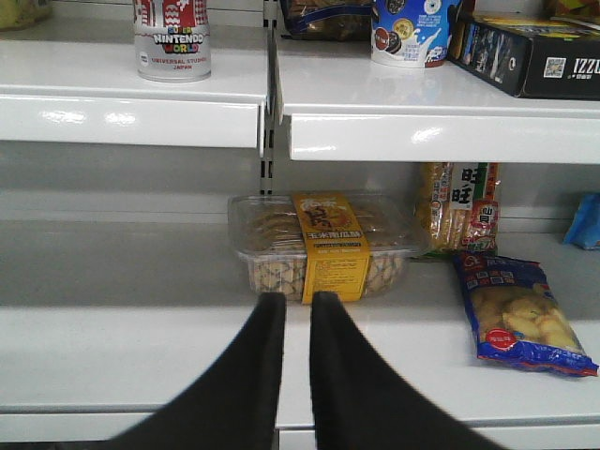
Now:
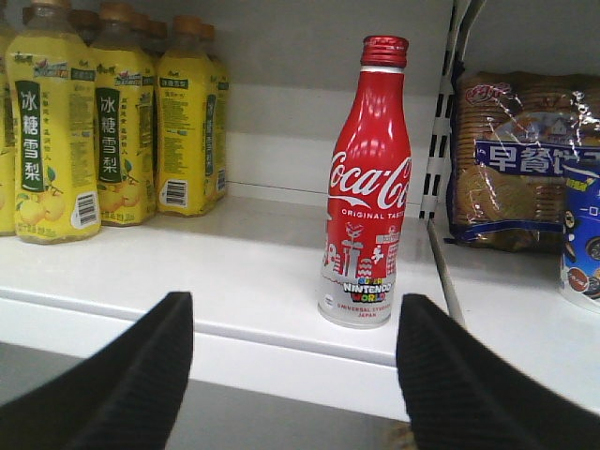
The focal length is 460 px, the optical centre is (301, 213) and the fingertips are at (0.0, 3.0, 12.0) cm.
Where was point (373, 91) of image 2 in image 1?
out of view
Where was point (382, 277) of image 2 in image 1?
[191, 26]
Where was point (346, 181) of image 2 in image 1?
out of view
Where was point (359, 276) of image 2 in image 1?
[167, 24]
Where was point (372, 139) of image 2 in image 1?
out of view
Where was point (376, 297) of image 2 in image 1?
[188, 48]
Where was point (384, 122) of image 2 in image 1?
out of view
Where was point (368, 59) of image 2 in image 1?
out of view
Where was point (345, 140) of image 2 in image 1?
out of view
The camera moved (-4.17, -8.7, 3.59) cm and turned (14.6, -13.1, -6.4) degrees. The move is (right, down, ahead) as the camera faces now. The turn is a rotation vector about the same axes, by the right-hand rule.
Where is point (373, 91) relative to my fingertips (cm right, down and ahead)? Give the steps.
Same point in image 1: out of view, so can't triangulate
Estimated depth ≈ 27.8 cm
Right of the camera = (x − centre x) × depth ÷ focal length = (373 − 301) × 27.8 ÷ 460 = 4.4 cm
Down from the camera = (y − centre y) × depth ÷ focal length = (91 − 213) × 27.8 ÷ 460 = -7.4 cm
From the fingertips = (right, down, depth) − fingertips = (4.4, -7.4, 27.8) − (0.0, 3.0, 12.0) = (4.4, -10.4, 15.8) cm
Between the fingers? no
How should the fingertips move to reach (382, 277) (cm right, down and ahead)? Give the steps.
Same point in image 1: (191, 26)
Lens distortion: small
With the camera's turn undone = (191, 26) rotated by (-14.6, 13.1, 6.4) degrees = (315, 151)
Disparity in y = 151 − 277 = -126 px
Pixels from centre = 151 − 213 = -62 px
Depth = (focal length × move down − pixels from centre × move ahead) ÷ disparity = (460 × (-8.7) − (-62) × 3.59) ÷ (-126) = (-4002 − (-222.58)) ÷ (-126) = -3779.42 ÷ (-126) = 30.0 cm
Right of the camera = (x − centre x) × depth ÷ focal length = (382 − 301) × 30.0 ÷ 460 = 5.3 cm
Down from the camera = (y − centre y) × depth ÷ focal length = (277 − 213) × 30.0 ÷ 460 = 4.2 cm
From the fingertips = (right, down, depth) − fingertips = (5.3, 4.2, 30.0) − (0.0, 3.0, 12.0) = (5.3, 1.2, 18.0) cm
Between the fingers? no
